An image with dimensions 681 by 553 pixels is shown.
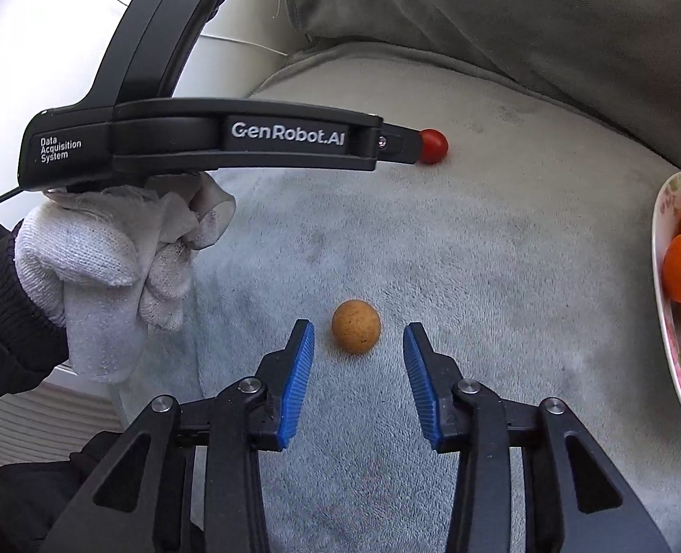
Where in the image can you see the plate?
(667, 336)

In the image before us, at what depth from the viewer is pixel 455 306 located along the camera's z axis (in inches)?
5.84

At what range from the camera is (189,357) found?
0.191m

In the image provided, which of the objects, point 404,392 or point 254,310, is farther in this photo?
point 254,310

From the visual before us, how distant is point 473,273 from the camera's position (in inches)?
5.97

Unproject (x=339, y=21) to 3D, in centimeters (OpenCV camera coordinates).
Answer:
(-0.6, -28.1, 23.9)

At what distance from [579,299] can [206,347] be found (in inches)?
9.27

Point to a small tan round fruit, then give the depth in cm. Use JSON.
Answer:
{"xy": [356, 326], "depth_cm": 14.4}

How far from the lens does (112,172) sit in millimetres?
64

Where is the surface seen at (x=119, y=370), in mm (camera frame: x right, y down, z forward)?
(-116, 51, 118)

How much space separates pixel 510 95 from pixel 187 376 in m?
0.342

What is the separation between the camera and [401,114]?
216mm

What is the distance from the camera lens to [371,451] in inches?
5.20

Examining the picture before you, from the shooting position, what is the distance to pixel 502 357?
129 millimetres

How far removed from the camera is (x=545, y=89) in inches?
6.79

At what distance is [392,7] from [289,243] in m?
0.254

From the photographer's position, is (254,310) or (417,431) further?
(254,310)

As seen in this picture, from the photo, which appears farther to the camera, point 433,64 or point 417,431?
point 433,64

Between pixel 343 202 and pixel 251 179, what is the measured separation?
0.100 meters
